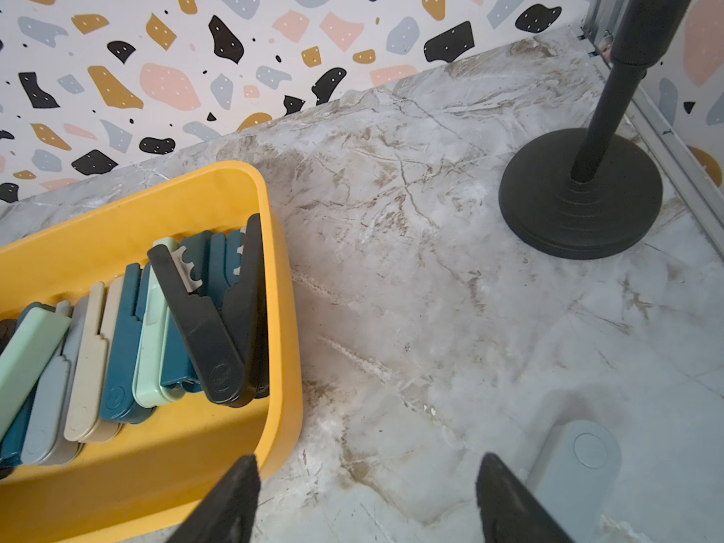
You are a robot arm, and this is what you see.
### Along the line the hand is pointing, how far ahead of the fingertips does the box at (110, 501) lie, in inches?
3.8 inches

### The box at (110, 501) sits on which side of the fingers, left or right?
Left

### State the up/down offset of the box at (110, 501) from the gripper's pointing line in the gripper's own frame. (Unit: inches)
6.7 inches down

